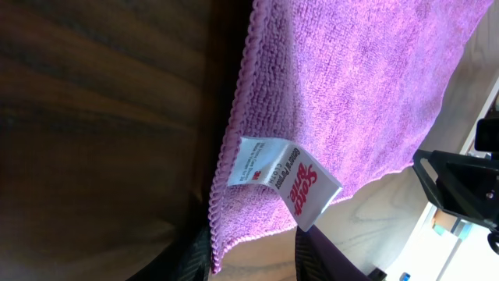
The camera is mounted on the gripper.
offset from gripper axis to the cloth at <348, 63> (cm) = right by 5, up by 5
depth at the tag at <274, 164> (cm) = 9
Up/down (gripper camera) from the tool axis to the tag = up
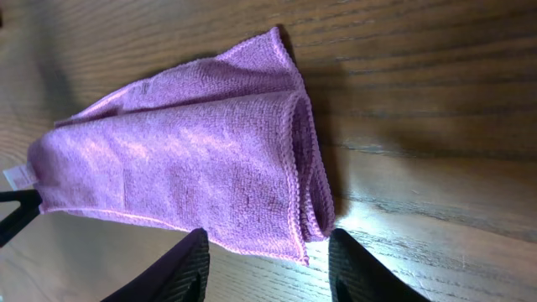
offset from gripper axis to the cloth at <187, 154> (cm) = left by 5, up by 0
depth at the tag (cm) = 30
